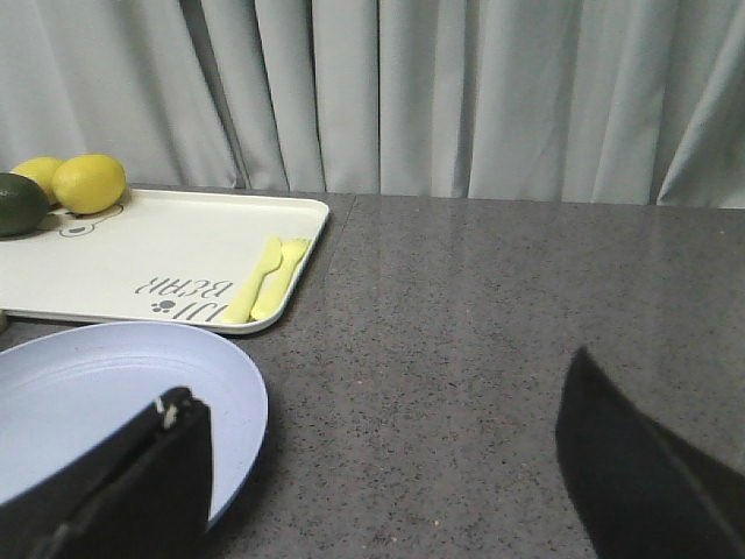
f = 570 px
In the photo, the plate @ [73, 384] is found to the left of the gripper.
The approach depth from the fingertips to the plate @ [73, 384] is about 10.1 inches.
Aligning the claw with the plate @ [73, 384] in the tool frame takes 8.4 inches left and 6.0 inches down.
